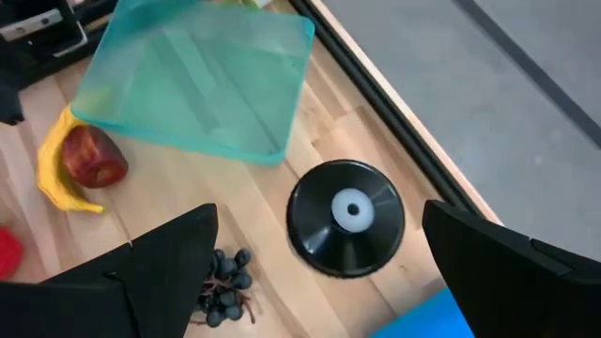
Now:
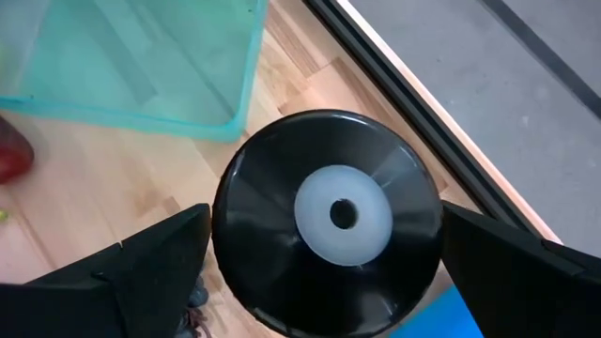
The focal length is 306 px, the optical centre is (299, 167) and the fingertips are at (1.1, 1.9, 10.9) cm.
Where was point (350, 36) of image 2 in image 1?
[371, 90]
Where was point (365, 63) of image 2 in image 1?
[382, 111]
